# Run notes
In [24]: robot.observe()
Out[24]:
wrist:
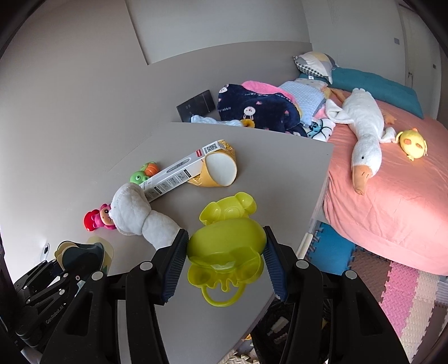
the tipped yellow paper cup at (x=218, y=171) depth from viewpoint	25.0 cm
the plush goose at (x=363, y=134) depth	57.5 cm
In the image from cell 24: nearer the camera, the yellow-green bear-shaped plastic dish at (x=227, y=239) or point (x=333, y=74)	The yellow-green bear-shaped plastic dish at (x=227, y=239)
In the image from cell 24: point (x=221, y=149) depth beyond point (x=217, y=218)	12.5 cm
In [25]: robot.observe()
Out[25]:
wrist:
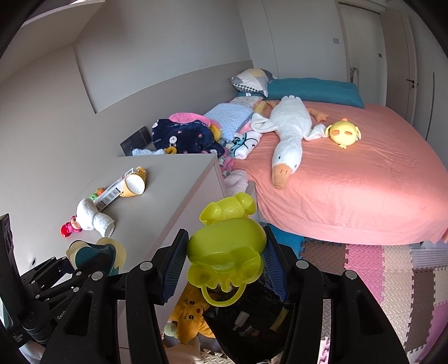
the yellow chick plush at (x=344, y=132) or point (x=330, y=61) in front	The yellow chick plush at (x=344, y=132)
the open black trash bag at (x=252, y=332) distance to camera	57.8 cm
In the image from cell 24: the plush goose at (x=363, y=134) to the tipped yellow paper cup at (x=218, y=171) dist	74.2 cm
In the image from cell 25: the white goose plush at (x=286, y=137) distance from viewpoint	81.1 cm
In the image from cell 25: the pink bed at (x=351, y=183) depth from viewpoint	62.5 cm
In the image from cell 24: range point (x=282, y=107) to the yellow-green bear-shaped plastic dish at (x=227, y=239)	50.3 cm
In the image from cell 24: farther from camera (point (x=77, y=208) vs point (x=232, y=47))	Point (x=232, y=47)
